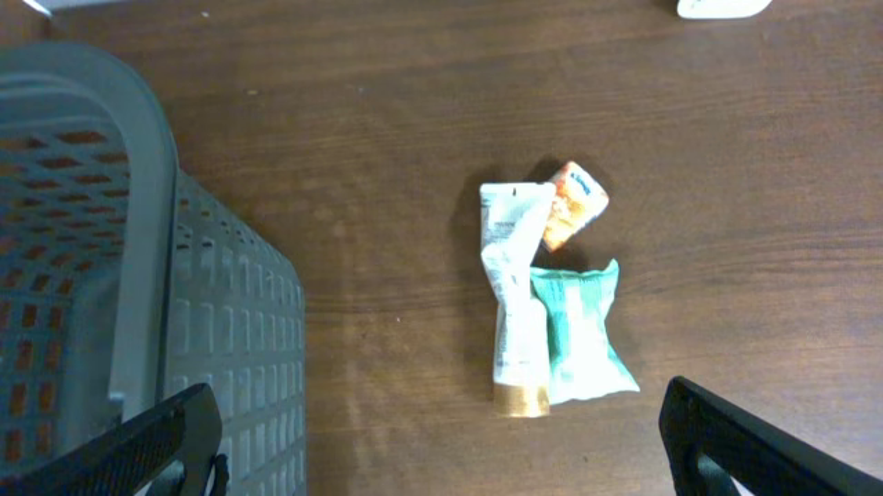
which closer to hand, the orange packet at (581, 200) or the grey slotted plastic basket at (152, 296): grey slotted plastic basket
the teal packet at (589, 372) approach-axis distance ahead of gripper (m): 0.219
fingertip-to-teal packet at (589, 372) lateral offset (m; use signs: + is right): 0.123
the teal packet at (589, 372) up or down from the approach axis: down
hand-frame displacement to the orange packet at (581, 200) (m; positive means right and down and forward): 0.129, 0.072, 0.326
